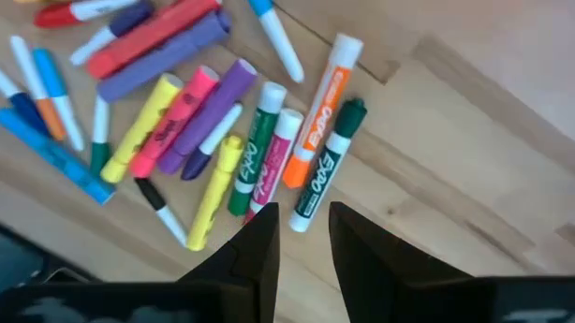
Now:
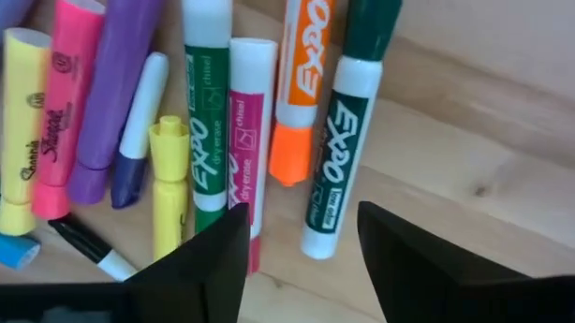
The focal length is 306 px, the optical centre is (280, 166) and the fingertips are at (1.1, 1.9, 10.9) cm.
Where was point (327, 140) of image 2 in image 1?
[316, 169]
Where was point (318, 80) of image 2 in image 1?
[319, 140]
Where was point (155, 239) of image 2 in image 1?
[202, 203]
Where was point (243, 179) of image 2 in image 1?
[268, 179]
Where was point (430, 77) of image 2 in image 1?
[373, 149]
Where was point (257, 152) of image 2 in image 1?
[279, 167]
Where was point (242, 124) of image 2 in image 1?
[276, 152]
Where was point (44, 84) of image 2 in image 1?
[171, 106]
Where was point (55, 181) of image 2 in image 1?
[153, 156]
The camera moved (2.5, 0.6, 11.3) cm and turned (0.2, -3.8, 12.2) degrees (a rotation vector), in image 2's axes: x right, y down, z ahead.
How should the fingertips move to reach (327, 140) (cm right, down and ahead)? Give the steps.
Same point in image 1: (316, 169)
Lens distortion: small
Corrected for the turn = (316, 169) rotated by (-0.2, 3.8, -12.2) degrees = (337, 160)
Disparity in y = 160 - 140 = 20 px
Pixels from centre = 160 - 166 = -6 px
Depth = (focal length × move down - pixels from centre × move ahead) / disparity = (306 × 0.6 - (-6) × 11.3) / 20 = (183.6 - (-67.8)) / 20 = 251.4 / 20 = 12.6 cm
Right of the camera = (x - centre x) × depth / focal length = (327 - 280) × 12.6 / 306 = 1.9 cm
Down from the camera = (y - centre y) × depth / focal length = (140 - 166) × 12.6 / 306 = -1.1 cm
Offset = (right, down, depth) - fingertips = (1.9, -1.1, 12.6) - (1.1, 1.9, 10.9) = (0.8, -3.0, 1.7) cm
If I closed now, would that point be between the fingertips? no
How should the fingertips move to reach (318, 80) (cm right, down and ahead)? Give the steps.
Same point in image 1: (319, 140)
Lens distortion: small
Corrected for the turn = (319, 140) rotated by (-0.2, 3.8, -12.2) degrees = (333, 131)
Disparity in y = 131 - 80 = 51 px
Pixels from centre = 131 - 166 = -35 px
Depth = (focal length × move down - pixels from centre × move ahead) / disparity = (306 × 0.6 - (-35) × 11.3) / 51 = (183.6 - (-395.5)) / 51 = 579.1 / 51 = 11.4 cm
Right of the camera = (x - centre x) × depth / focal length = (318 - 280) × 11.4 / 306 = 1.4 cm
Down from the camera = (y - centre y) × depth / focal length = (80 - 166) × 11.4 / 306 = -3.2 cm
Offset = (right, down, depth) - fingertips = (1.4, -3.2, 11.4) - (1.1, 1.9, 10.9) = (0.3, -5.1, 0.5) cm
If I closed now, would that point be between the fingertips? no
